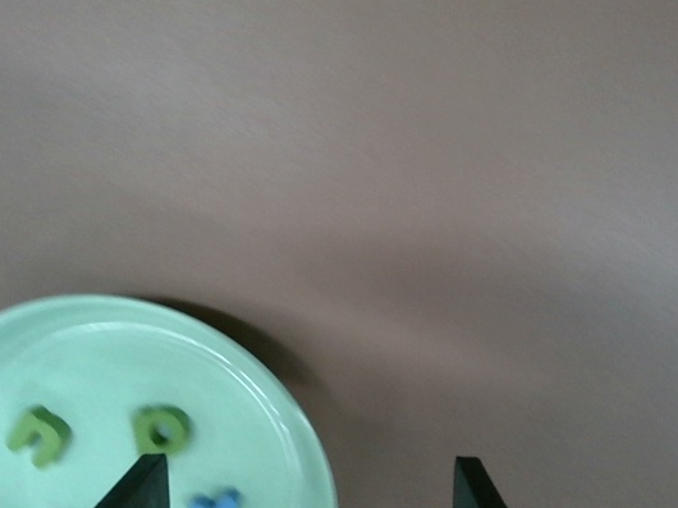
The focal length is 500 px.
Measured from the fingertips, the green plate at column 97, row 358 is 127 mm away.
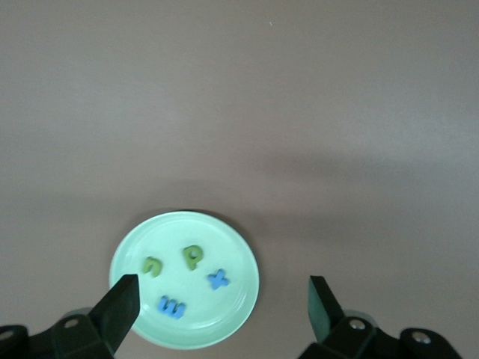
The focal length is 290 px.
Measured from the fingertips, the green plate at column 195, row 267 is 255 mm away.
